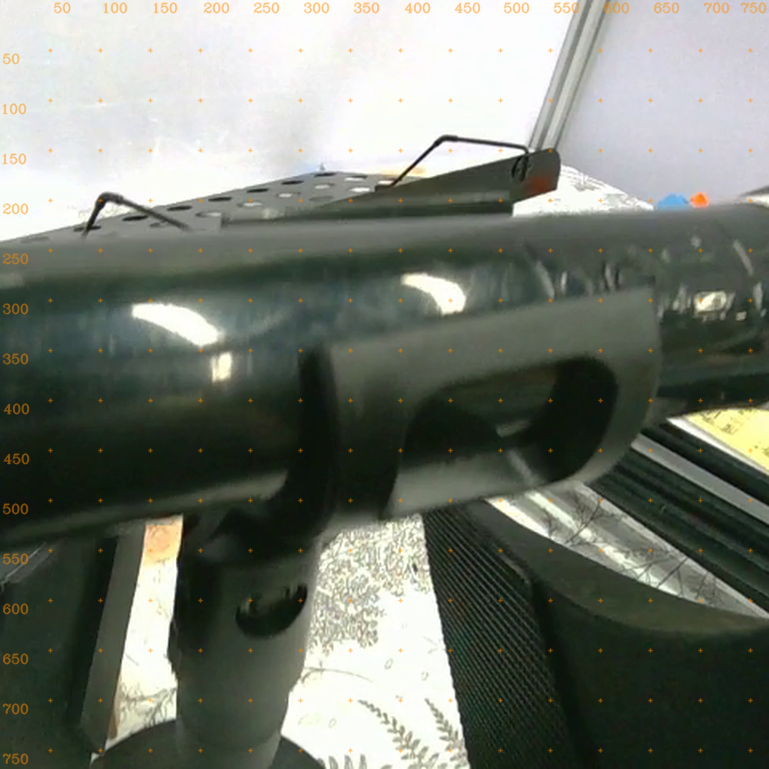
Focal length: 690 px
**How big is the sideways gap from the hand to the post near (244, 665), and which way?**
left by 0.5 cm

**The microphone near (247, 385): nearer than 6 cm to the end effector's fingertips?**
no

